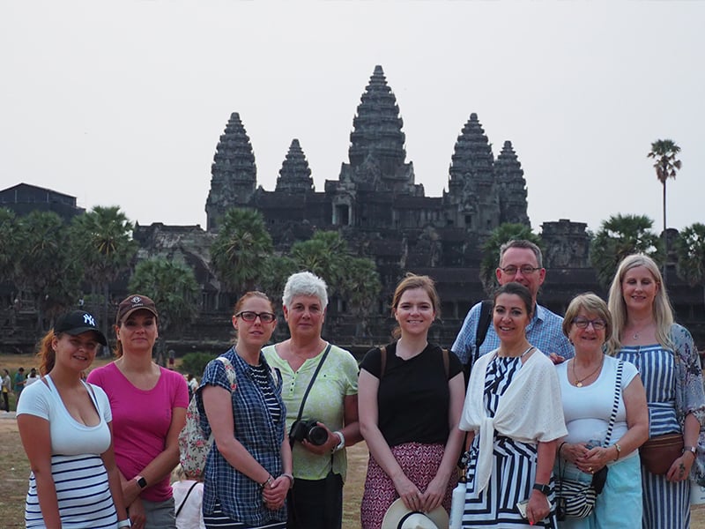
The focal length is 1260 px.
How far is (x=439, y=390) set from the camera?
323 inches

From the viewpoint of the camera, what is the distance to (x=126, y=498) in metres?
8.06

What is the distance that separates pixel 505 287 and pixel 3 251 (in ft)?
168

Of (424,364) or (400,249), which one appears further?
(400,249)

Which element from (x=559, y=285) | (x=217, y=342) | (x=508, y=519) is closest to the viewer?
(x=508, y=519)

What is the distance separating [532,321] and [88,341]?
311 centimetres

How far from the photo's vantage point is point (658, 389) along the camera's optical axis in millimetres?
8531

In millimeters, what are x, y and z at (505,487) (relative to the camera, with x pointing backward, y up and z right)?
(-7805, -1377, 946)

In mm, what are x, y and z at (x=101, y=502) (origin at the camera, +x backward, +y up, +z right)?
(-7664, -1449, -1524)

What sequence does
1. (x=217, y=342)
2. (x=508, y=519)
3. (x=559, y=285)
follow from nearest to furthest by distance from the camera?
1. (x=508, y=519)
2. (x=217, y=342)
3. (x=559, y=285)

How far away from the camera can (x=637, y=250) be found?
190ft

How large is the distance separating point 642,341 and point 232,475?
116 inches

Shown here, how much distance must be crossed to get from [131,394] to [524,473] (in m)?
2.58

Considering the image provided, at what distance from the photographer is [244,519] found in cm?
789

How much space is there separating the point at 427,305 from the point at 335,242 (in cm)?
5458

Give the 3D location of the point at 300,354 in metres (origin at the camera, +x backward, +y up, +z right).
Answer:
(-8.63, -0.62, -0.35)

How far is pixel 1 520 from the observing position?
13.4 m

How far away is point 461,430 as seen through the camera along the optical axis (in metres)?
8.11

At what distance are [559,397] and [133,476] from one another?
2773 mm

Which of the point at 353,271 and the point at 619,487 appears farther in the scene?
the point at 353,271

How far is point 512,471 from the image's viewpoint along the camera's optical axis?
781 centimetres

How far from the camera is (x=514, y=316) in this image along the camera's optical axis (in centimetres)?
800
